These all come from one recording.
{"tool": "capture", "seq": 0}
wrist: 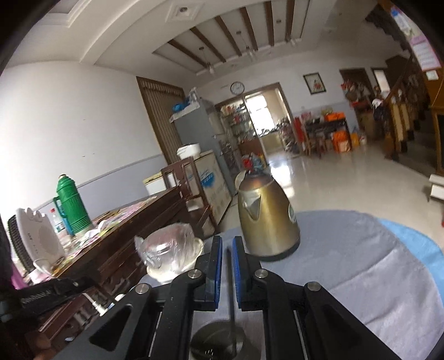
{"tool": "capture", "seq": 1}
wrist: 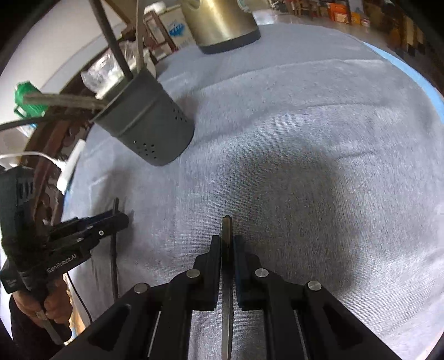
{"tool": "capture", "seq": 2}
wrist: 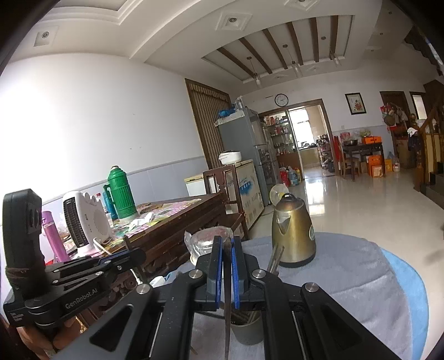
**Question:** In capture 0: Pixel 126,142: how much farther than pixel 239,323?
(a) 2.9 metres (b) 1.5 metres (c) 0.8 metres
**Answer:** b

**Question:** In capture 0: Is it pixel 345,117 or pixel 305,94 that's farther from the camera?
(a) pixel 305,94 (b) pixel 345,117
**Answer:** a

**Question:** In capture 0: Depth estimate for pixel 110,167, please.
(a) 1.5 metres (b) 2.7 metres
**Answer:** a

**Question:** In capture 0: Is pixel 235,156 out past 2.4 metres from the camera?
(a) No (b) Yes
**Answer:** b

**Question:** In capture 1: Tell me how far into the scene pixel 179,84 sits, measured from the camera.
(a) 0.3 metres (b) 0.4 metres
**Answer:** a

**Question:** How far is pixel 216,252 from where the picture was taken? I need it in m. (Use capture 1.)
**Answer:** 0.1 metres

